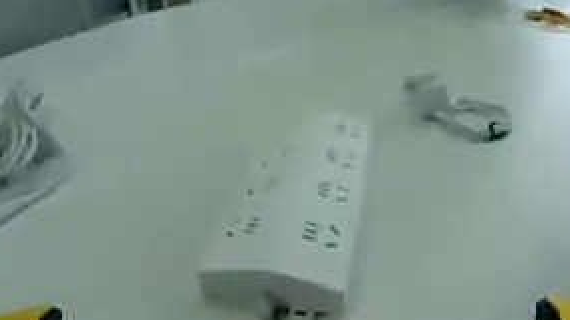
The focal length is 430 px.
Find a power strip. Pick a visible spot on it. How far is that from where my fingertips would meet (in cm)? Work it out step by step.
Where the fingertips would meet: pixel (279, 276), depth ≈ 12.4 cm
Power strip: pixel (280, 248), depth ≈ 24.4 cm
Forward = object depth - fingertip depth = 24.4 - 12.4 = 12.0 cm
Right of the fingertips ≈ -0.1 cm
Down from the fingertips ≈ 3.0 cm
Total distance = sqrt(forward^2 + right^2 + down^2) = sqrt(12.0^2 + (-0.1)^2 + 3.0^2) = 12.4 cm
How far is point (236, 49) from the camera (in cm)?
72.6
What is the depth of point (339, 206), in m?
0.287
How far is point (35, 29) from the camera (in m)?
1.049
